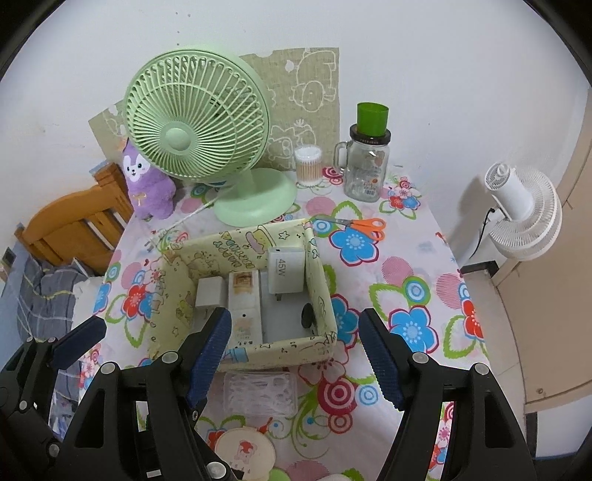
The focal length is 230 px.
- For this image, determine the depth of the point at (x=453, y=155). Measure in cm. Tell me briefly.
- The point at (x=453, y=155) sits 47.7 cm from the camera.
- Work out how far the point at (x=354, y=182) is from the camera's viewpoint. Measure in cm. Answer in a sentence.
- From the look of it, the point at (x=354, y=182) is 39.7 cm from the camera.
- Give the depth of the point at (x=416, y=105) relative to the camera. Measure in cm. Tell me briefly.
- The point at (x=416, y=105) is at a depth of 37.9 cm.
